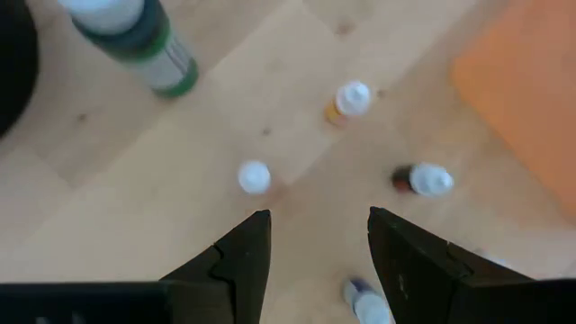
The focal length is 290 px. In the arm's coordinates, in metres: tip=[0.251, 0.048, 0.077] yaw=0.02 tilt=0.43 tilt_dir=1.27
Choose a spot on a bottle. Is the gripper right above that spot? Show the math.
Bottle: at (364, 301)
Where the gripper would land: (287, 201)
Gap right in the picture ≈ 0.042 m
Gap up in the picture ≈ -0.058 m
Picture right, in the arm's axes = (cos(yaw), sin(yaw)) = (cos(0.02), sin(0.02)) = (1.000, 0.020)
Picture up, in the arm's axes = (-sin(yaw), cos(yaw)) = (-0.020, 1.000)
Move = gap right · picture right + gap up · picture up = 0.042 · (1.000, 0.020) + (-0.058) · (-0.020, 1.000) = (0.043, -0.057) m
New position = tip + move = (0.251, 0.048) + (0.043, -0.057) = (0.294, -0.009) m
Length of the move = √(0.043² + (-0.057)²) = 0.071 m
Lined up (within 0.02 m)? 0.071 ≥ 0.02, so no
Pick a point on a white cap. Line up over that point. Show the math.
White cap: at (254, 176)
Where the gripper would land: (287, 201)
Gap right in the picture ≈ -0.022 m
Gap up in the picture ≈ 0.016 m
Picture right, in the arm's axes = (cos(yaw), sin(yaw)) = (cos(0.02), sin(0.02)) = (1.000, 0.020)
Picture up, in the arm's axes = (-sin(yaw), cos(yaw)) = (-0.020, 1.000)
Move = gap right · picture right + gap up · picture up = -0.022 · (1.000, 0.020) + 0.016 · (-0.020, 1.000) = (-0.022, 0.016) m
New position = tip + move = (0.251, 0.048) + (-0.022, 0.016) = (0.229, 0.064) m
Length of the move = √((-0.022)² + 0.016²) = 0.027 m
Lined up before the move (within 0.02 m)? 0.027 ≥ 0.02, so no
